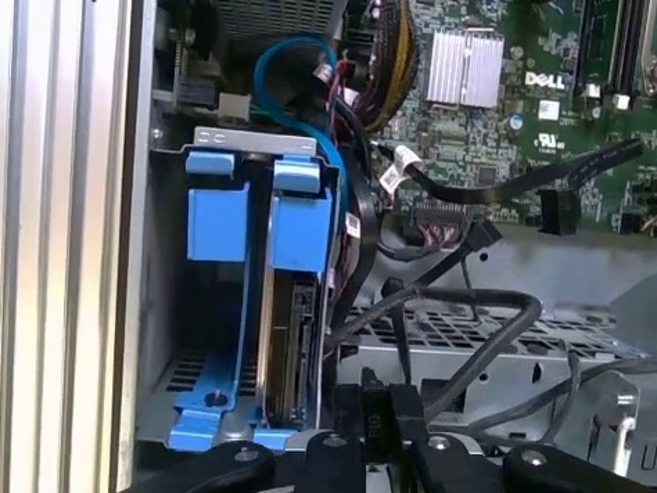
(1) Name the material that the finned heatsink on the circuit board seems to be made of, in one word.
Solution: Metal
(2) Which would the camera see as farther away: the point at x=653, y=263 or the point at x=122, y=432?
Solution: point at x=653, y=263
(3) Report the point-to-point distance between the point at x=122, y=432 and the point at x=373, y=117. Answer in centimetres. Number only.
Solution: 18.1
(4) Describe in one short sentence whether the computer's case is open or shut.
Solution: The case is open, with its insides exposed.
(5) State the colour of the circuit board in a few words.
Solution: Mostly green
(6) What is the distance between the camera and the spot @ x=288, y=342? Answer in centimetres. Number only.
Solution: 20.7
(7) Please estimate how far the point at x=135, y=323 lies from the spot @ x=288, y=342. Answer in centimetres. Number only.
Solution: 5.6
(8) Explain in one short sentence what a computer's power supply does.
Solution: It converts mains electricity into the lower DC voltages that the computer's parts need.
